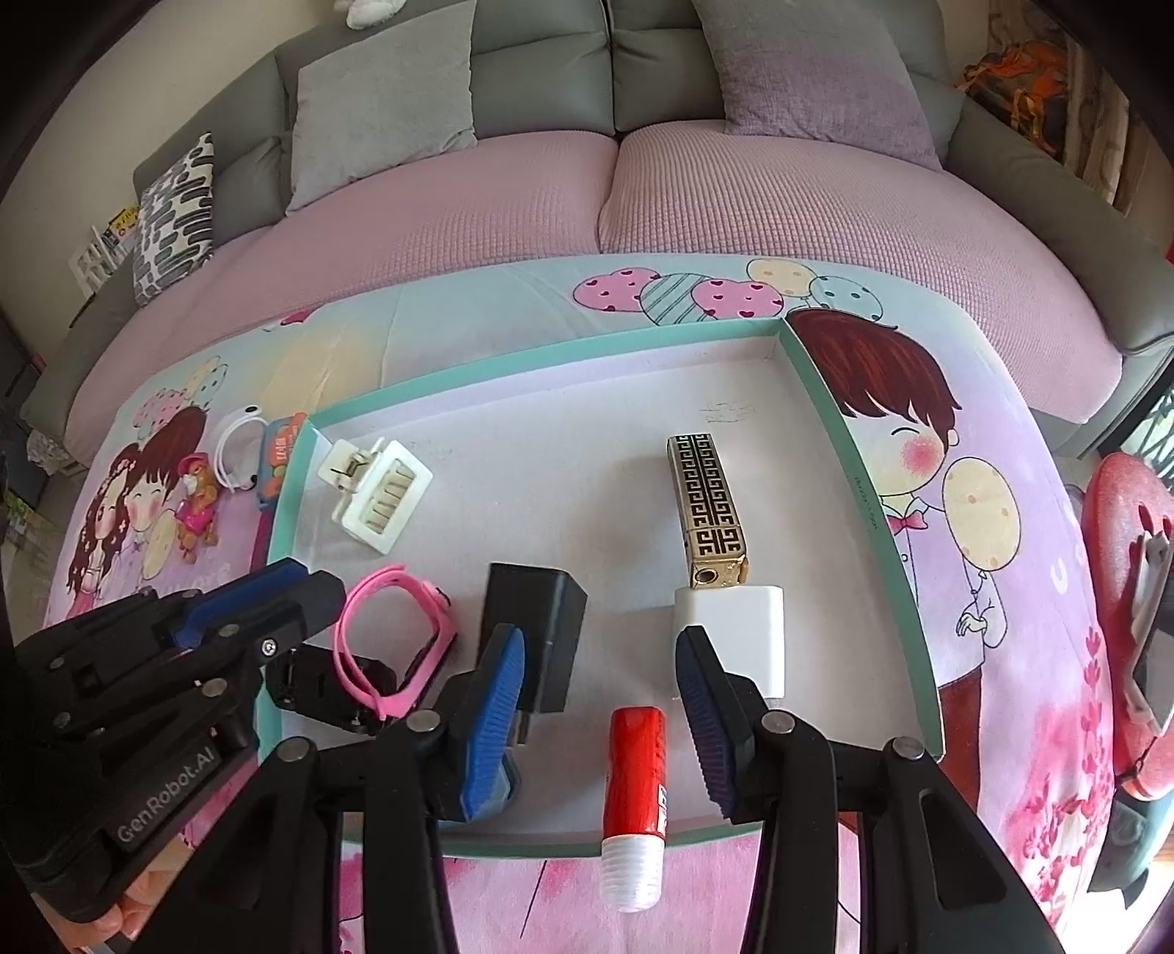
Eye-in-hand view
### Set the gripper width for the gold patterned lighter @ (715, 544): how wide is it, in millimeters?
To grasp the gold patterned lighter @ (715, 544), the gripper must open about 21 millimeters.

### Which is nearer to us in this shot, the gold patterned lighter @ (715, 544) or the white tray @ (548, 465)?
In this photo, of the gold patterned lighter @ (715, 544) and the white tray @ (548, 465), the one closer to the camera is the gold patterned lighter.

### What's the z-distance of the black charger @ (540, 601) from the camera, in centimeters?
The distance between the lens and the black charger @ (540, 601) is 15.3 centimeters.

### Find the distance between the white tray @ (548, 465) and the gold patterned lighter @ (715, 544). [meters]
The distance from the white tray @ (548, 465) to the gold patterned lighter @ (715, 544) is 0.103 meters.

